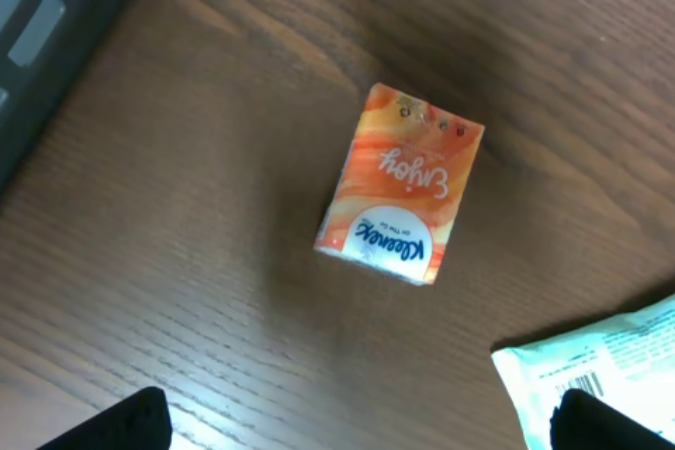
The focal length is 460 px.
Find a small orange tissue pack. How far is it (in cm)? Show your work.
Location: (415, 145)
Edge pixels: (373, 267), (429, 104)
Size in the image = √((429 - 373)² + (267 - 104)²) = 172 px
Actual size ≈ 7.4 cm
Depth = focal length × actual size / size in the image = 460 × 7.4 / 172 = 19.8 cm
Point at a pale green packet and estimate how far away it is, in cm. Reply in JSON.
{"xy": [668, 360], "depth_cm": 20.8}
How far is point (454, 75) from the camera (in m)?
0.23
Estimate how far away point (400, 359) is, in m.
0.22
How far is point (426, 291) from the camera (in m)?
0.22
